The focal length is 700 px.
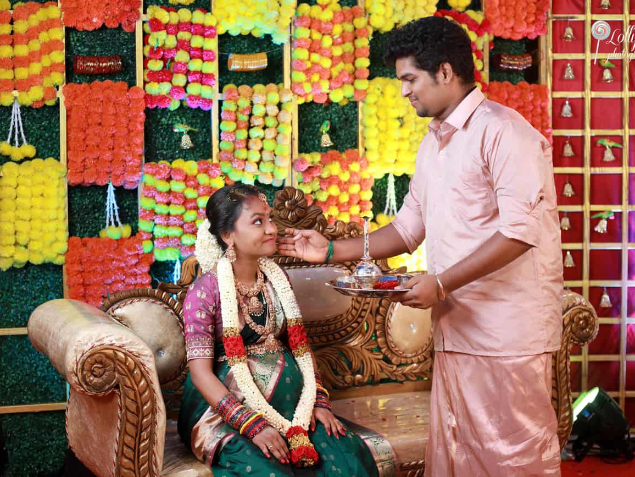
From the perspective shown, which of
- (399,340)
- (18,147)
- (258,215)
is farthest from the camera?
(18,147)

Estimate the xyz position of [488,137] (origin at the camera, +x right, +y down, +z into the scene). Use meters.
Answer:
(0.55, -0.32, 2.24)

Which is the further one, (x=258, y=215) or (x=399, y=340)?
(x=399, y=340)

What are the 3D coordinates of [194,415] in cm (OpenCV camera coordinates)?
(-49, 70, 278)

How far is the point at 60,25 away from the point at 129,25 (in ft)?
1.36

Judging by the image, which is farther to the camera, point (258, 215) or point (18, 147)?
point (18, 147)

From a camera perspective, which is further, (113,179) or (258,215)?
(113,179)

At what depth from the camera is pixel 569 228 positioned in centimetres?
512

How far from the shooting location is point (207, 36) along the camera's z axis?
15.0ft

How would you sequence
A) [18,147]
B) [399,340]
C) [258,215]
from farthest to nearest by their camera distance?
1. [18,147]
2. [399,340]
3. [258,215]

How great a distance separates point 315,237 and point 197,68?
2.06 meters

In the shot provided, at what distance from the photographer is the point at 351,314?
3622mm

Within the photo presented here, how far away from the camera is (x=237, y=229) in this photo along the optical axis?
2863 mm

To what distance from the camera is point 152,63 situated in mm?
4444

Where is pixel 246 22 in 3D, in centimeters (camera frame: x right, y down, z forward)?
(-46, -140, 457)

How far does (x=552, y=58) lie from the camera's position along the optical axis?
5070 millimetres

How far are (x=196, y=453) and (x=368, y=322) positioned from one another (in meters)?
1.28

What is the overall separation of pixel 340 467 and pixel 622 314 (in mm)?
3317

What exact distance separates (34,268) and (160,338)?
169cm

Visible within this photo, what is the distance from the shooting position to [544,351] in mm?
2255

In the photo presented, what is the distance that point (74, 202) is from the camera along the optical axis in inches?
178

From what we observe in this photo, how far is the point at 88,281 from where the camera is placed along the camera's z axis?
14.4 ft

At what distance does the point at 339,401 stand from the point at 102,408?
128 cm
